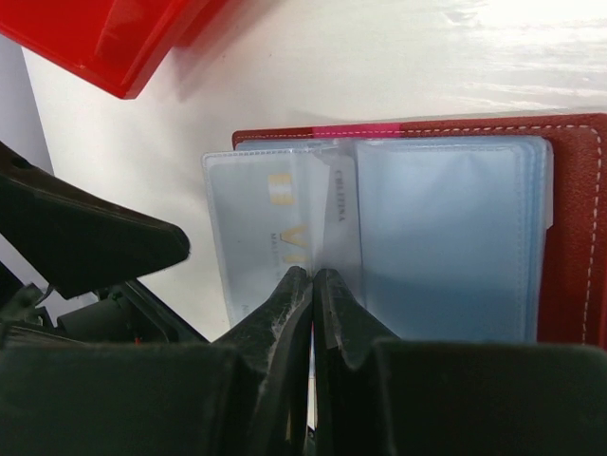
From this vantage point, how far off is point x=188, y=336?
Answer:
34.2 cm
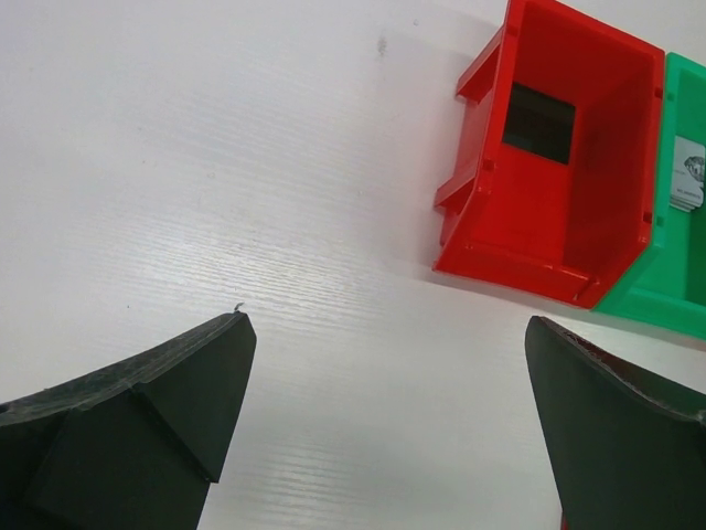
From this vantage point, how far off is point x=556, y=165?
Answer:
36.0 cm
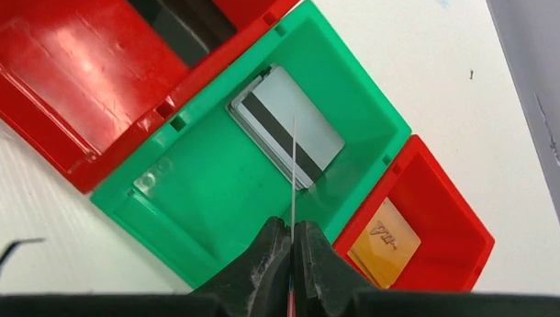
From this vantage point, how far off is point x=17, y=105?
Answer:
21.7 cm
